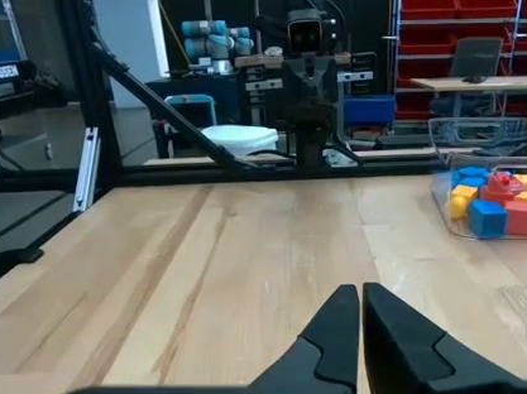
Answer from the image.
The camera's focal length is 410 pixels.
<question>To pick up the blue block near (485, 212), how wide is it across, in mm? Leave out the unit.</question>
<answer>43</answer>
<question>distance from camera to the blue block near (485, 212), in mm? Leave out the unit.</question>
<answer>496</answer>
